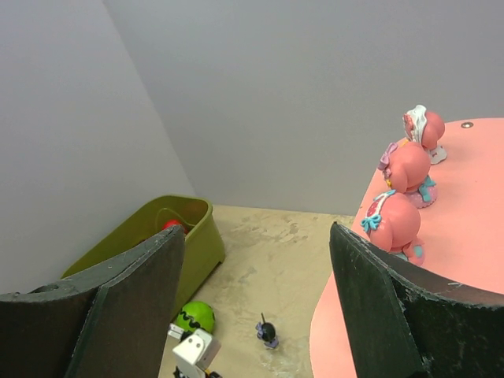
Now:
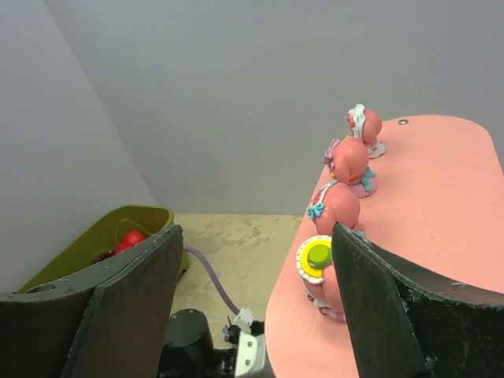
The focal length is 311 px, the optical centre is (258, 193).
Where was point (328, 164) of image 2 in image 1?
[384, 170]
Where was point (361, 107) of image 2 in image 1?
[422, 108]
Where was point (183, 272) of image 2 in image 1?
[218, 264]
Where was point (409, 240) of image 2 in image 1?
[474, 261]
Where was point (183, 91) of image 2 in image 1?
[228, 84]
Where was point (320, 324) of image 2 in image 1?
hidden
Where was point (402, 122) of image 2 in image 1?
[466, 125]
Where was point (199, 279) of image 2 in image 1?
[234, 273]
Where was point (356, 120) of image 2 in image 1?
[416, 123]
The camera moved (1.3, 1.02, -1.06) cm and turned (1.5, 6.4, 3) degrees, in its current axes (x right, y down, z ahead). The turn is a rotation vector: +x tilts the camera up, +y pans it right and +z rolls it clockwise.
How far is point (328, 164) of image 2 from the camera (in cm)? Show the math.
Match in image 1: (384, 170)
Lens distortion: small
Corrected for the turn = (384, 170) rotated by (-1.5, -6.4, -3) degrees = (344, 173)
Disparity in x = 344 - 328 = 16 px
Pixels from centre = 344 - 258 = 86 px
Depth = (focal length · move right - pixels from centre · move ahead) / disparity = (311 · 1.3 - 86 · (-1.06)) / 16 = (404.3 - (-91.16)) / 16 = 495.46 / 16 = 31.0 cm
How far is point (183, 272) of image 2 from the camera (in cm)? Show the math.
Match in image 1: (218, 264)
Lens distortion: small
Corrected for the turn = (218, 264) rotated by (-1.5, -6.4, -3) degrees = (186, 277)
Disparity in y = 277 - 272 = 5 px, too small to triangulate
Estimated depth ≈ 84.9 cm
